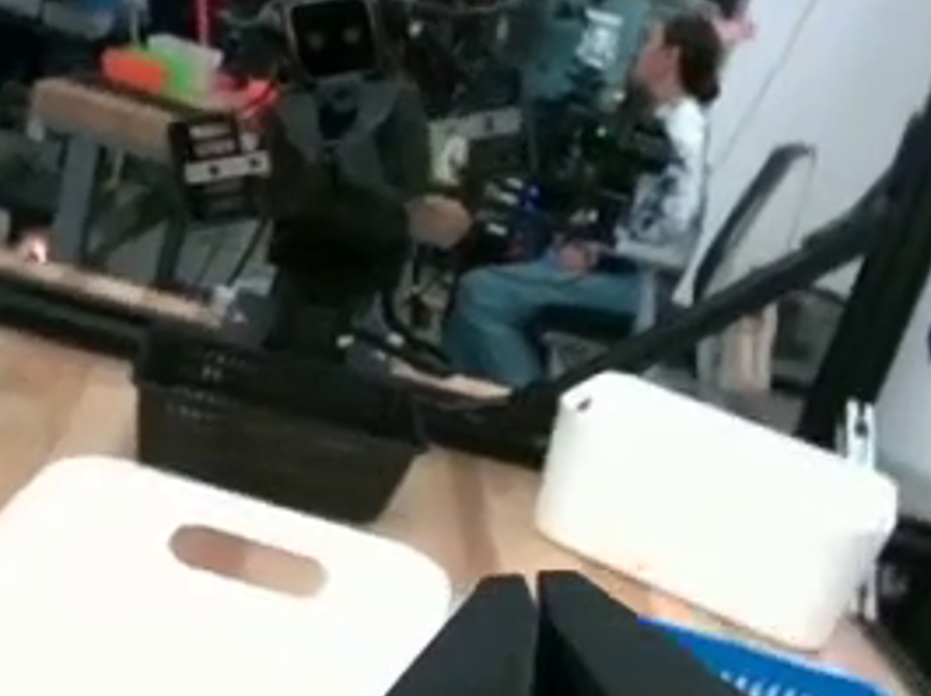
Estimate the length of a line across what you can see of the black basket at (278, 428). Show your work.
True size ≈ 14.9 cm
Edge pixels: (141, 393), (412, 461)
Size in pixels = √((412 - 141)² + (461 - 393)²) = 279 px
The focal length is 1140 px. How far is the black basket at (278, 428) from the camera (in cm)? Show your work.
Distance = focal length · true size / size in pixels = 1140 · 14.9 / 279 = 60.9 cm
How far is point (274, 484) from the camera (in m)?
0.617
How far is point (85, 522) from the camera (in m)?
0.376
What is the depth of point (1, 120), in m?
3.649
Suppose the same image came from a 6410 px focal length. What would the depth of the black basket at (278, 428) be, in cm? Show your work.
Distance = focal length · true size / size in pixels = 6410 · 14.9 / 279 = 342.3 cm
